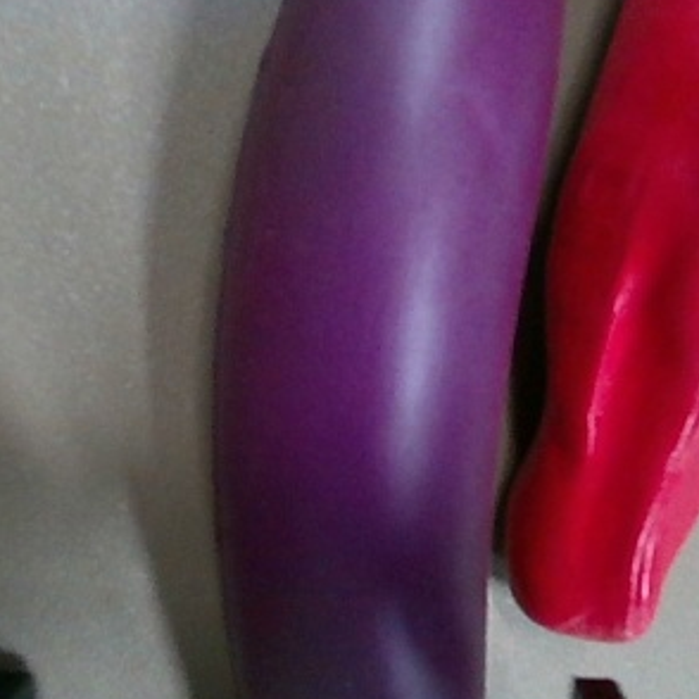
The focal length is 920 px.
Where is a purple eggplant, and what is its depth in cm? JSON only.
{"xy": [400, 108], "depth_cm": 10.6}
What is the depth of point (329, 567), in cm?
12.3
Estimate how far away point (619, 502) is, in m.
0.15
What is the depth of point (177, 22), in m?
0.12
